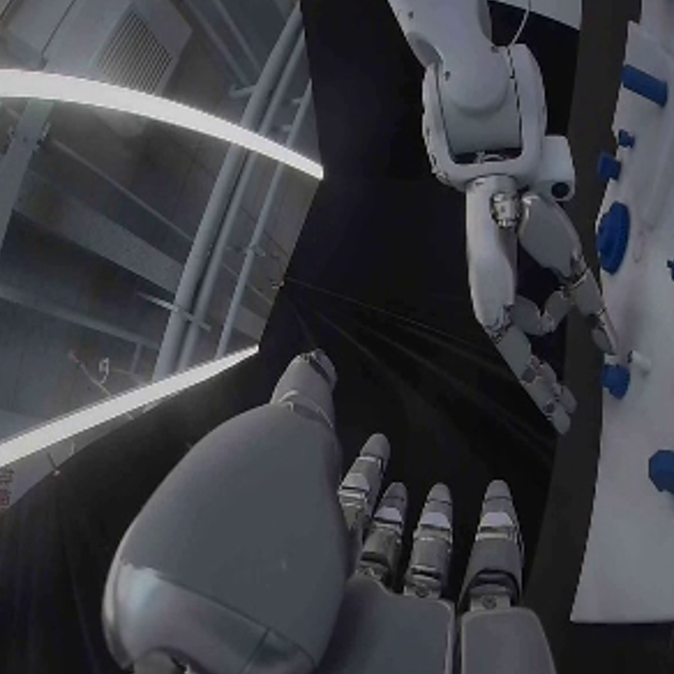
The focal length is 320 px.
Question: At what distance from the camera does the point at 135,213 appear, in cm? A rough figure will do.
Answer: 212 centimetres

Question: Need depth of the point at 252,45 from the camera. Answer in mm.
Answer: 2463 millimetres

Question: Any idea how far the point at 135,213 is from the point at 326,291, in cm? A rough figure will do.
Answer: 175 centimetres

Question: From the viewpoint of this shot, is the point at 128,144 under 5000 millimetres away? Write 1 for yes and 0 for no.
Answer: 1

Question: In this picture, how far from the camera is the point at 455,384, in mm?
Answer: 1118 millimetres

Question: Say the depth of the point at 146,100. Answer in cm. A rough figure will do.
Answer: 124 centimetres

